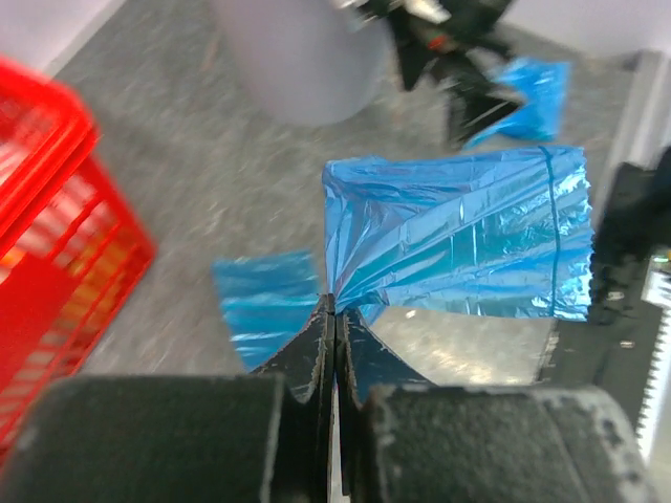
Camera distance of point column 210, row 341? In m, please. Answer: 0.442
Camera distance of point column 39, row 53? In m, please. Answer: 0.546
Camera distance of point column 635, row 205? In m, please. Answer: 0.472
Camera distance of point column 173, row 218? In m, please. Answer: 0.484
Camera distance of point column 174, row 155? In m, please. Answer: 0.510
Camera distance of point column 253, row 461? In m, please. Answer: 0.030
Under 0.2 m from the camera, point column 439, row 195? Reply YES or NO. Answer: YES.
